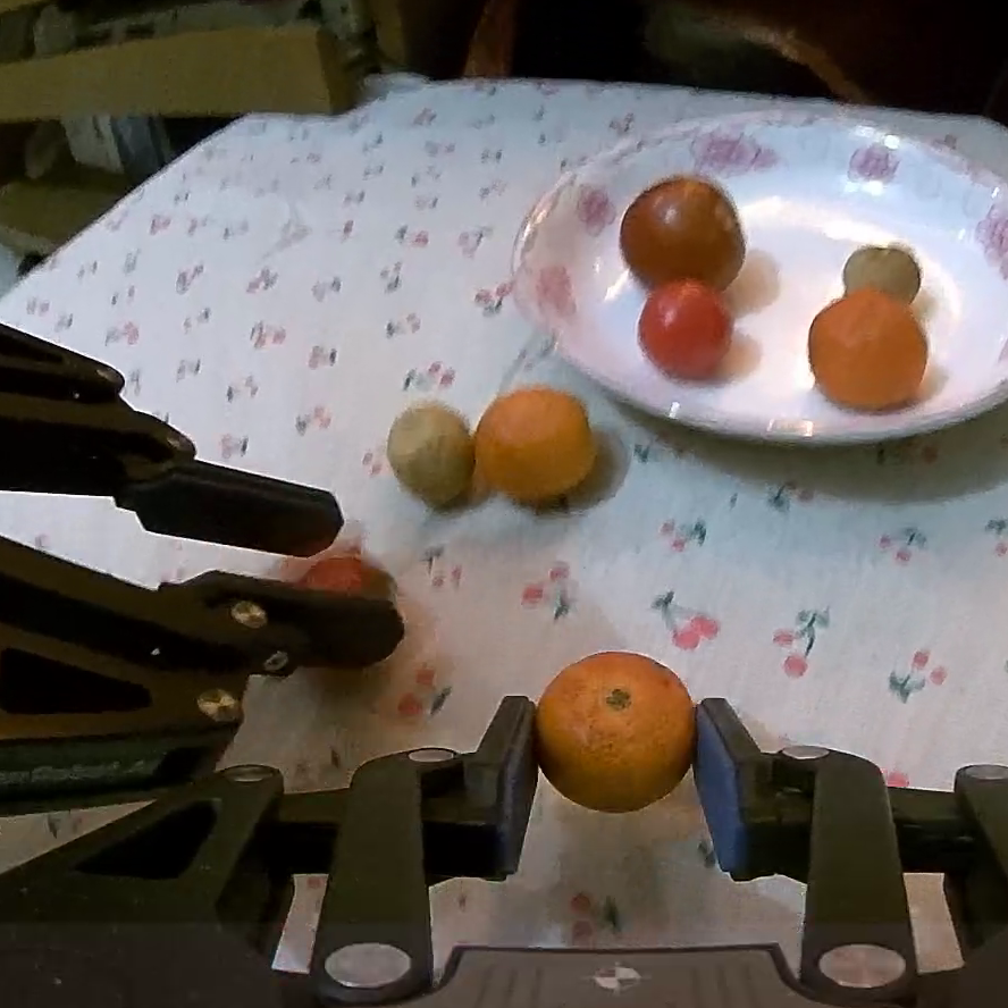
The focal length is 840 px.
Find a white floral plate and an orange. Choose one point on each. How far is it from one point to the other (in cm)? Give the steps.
White floral plate: pixel (814, 189), depth ≈ 30.8 cm
Orange: pixel (618, 721), depth ≈ 13.1 cm
Gap in the image plane ≈ 17.7 cm
Depth gap = 30.8 - 13.1 = 17.7 cm
Straight-line distance = √(gap in the image plane² + depth gap²) = √(17.7² + 17.7²) = 25.0 cm
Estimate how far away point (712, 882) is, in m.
0.165
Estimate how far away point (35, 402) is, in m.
0.143
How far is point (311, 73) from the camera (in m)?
0.411
